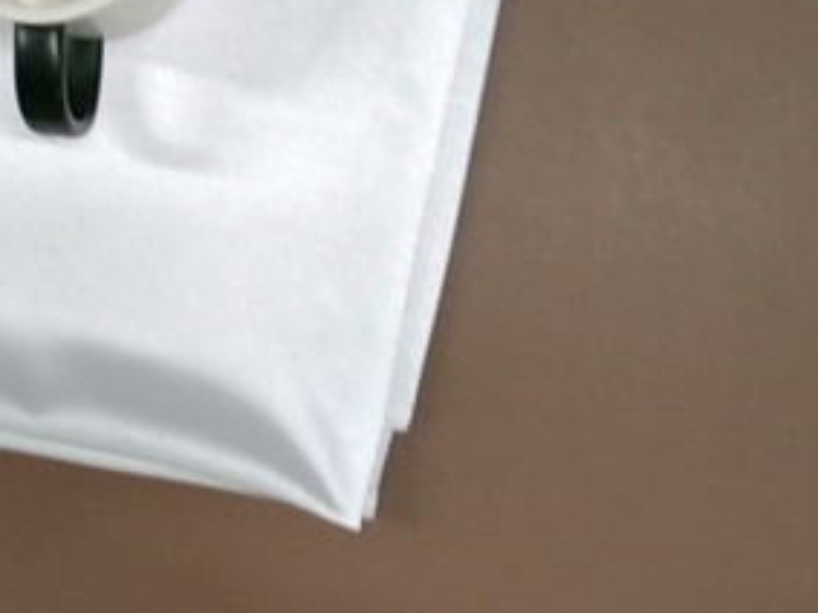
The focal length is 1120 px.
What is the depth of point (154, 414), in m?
0.434
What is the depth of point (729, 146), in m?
0.419
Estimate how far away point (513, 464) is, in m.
0.445
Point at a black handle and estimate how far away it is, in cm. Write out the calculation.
Pixel: (56, 62)
Edges: (59, 27), (59, 134)
Apparent size = 134 - 27 = 107 px
Actual size ≈ 3.4 cm
Distance from the camera = focal length × actual size / apparent size = 1120 × 3.4 / 107 = 35.6 cm
